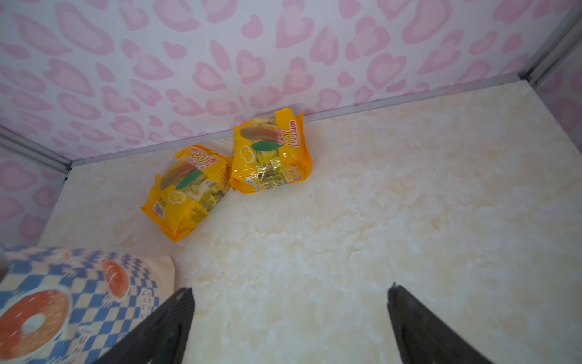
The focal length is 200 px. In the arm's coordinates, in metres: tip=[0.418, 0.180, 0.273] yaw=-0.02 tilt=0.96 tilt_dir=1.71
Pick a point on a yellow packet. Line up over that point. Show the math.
Yellow packet: at (192, 181)
Where the gripper would land: (323, 295)
Gap right in the image ≈ -0.229 m
Gap up in the image ≈ 0.186 m
Image right, in the arm's axes = (cos(yaw), sin(yaw)) = (cos(-0.02), sin(-0.02)) = (1.000, -0.020)
Image up, in the arm's axes = (-sin(yaw), cos(yaw)) = (0.020, 1.000)
Move = gap right * image right + gap up * image up = -0.229 * (1.000, -0.020) + 0.186 * (0.020, 1.000) = (-0.225, 0.191) m
Goal = tip + move = (0.418, 0.180) + (-0.225, 0.191) = (0.193, 0.371) m
Length of the move = sqrt((-0.225)^2 + 0.191^2) = 0.295 m
Lined up to begin with (within 0.02 m)? 0.295 >= 0.02, so no
